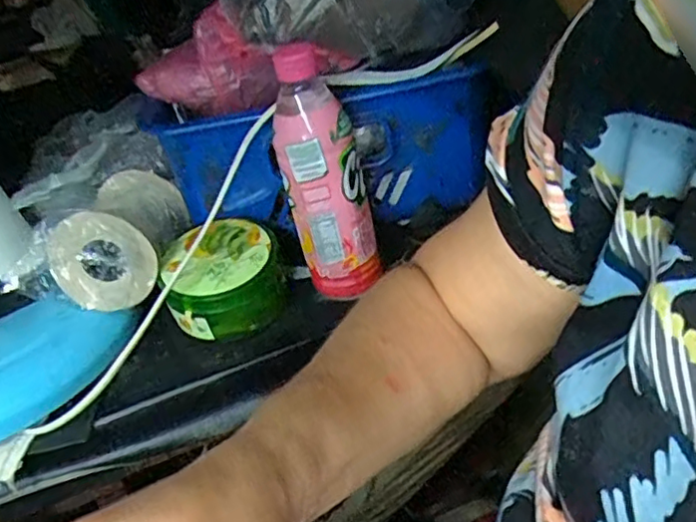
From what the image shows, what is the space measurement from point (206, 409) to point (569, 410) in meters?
0.334

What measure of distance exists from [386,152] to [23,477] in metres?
0.386

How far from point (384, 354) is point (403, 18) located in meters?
0.317

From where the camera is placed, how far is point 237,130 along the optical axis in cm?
52.3

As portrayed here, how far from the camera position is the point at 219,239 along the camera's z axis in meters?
0.555

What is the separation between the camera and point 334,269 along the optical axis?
529 millimetres

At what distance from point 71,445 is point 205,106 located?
12.25 inches

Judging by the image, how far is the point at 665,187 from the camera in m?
0.219

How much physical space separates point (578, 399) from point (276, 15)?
1.277ft

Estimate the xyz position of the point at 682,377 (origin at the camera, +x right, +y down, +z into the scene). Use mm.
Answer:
(110, 38, 209)

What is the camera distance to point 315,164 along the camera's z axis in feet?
1.544

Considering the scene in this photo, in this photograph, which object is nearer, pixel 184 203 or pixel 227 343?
pixel 227 343

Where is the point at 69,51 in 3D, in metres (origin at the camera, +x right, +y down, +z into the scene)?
(-0.513, -0.387, 1.172)

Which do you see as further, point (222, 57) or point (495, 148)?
point (222, 57)

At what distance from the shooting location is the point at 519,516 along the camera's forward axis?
30.4 cm

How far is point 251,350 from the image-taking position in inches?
20.75

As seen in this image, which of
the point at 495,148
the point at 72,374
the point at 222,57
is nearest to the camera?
the point at 495,148

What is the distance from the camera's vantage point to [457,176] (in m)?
0.582

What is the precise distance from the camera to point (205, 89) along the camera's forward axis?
566 mm

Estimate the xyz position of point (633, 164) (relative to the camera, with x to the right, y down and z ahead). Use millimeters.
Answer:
(98, -33, 219)

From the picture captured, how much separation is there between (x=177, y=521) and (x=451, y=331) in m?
0.208

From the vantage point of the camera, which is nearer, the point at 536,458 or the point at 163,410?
the point at 536,458

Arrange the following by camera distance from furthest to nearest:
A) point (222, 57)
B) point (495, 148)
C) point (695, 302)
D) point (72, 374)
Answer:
point (222, 57) > point (72, 374) > point (495, 148) > point (695, 302)
